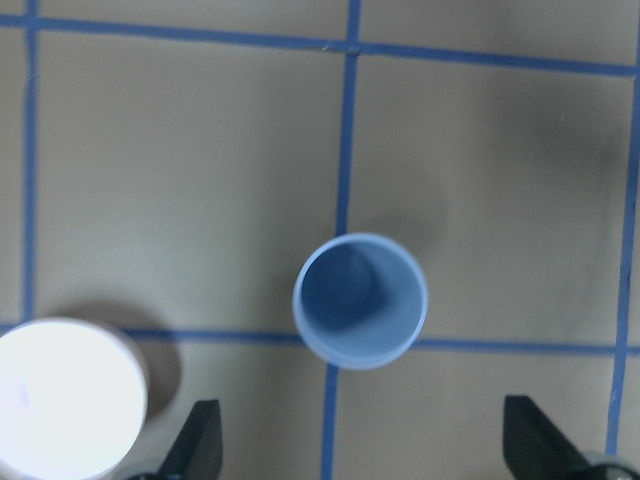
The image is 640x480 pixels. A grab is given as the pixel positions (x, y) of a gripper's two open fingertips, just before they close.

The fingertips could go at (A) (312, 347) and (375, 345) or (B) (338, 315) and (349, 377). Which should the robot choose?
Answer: B

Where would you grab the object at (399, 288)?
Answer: [[299, 347], [332, 317]]

